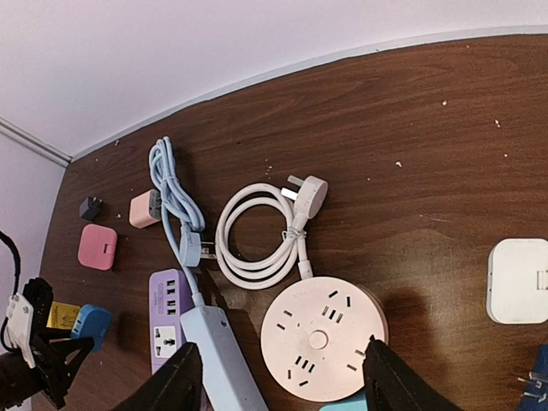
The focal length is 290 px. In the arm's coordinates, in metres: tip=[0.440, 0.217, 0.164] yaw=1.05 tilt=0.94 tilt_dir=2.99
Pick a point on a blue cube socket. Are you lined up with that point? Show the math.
Blue cube socket: at (94, 320)
Where the gripper would land if it went straight down: (357, 341)
Gap right in the picture ≈ -0.324 m
Gap up in the picture ≈ 0.008 m
Picture right, in the arm's axes = (cos(yaw), sin(yaw)) = (cos(1.05), sin(1.05)) = (0.498, 0.867)
Picture up, in the arm's axes = (-sin(yaw), cos(yaw)) = (-0.867, 0.498)
Move = gap right × picture right + gap up × picture up = -0.324 × (0.498, 0.867) + 0.008 × (-0.867, 0.498) = (-0.168, -0.277) m
Target = tip + move = (0.440, 0.217) + (-0.168, -0.277) = (0.272, -0.060) m
Distance to move = √((-0.168)² + (-0.277)²) = 0.324 m
Lined up (within 0.02 m)? 0.324 ≥ 0.02, so no
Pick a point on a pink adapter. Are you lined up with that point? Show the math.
Pink adapter: at (98, 241)
Where the gripper would land if it went straight down: (357, 341)
Gap right in the picture ≈ -0.360 m
Gap up in the picture ≈ 0.125 m
Picture right, in the arm's axes = (cos(yaw), sin(yaw)) = (cos(1.05), sin(1.05)) = (0.498, 0.867)
Picture up, in the arm's axes = (-sin(yaw), cos(yaw)) = (-0.867, 0.498)
Move = gap right × picture right + gap up × picture up = -0.360 × (0.498, 0.867) + 0.125 × (-0.867, 0.498) = (-0.288, -0.250) m
Target = tip + move = (0.440, 0.217) + (-0.288, -0.250) = (0.152, -0.033) m
Distance to move = √((-0.288)² + (-0.250)²) = 0.381 m
Lined up (within 0.02 m)? 0.381 ≥ 0.02, so no
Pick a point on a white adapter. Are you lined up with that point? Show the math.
White adapter: at (518, 260)
Where the gripper would land if it went straight down: (357, 341)
Gap right in the picture ≈ 0.132 m
Gap up in the picture ≈ 0.039 m
Picture right, in the arm's axes = (cos(yaw), sin(yaw)) = (cos(1.05), sin(1.05)) = (0.498, 0.867)
Picture up, in the arm's axes = (-sin(yaw), cos(yaw)) = (-0.867, 0.498)
Move = gap right × picture right + gap up × picture up = 0.132 × (0.498, 0.867) + 0.039 × (-0.867, 0.498) = (0.032, 0.134) m
Target = tip + move = (0.440, 0.217) + (0.032, 0.134) = (0.472, 0.351) m
Distance to move = √(0.032² + 0.134²) = 0.138 m
Lined up (within 0.02 m)? 0.138 ≥ 0.02, so no
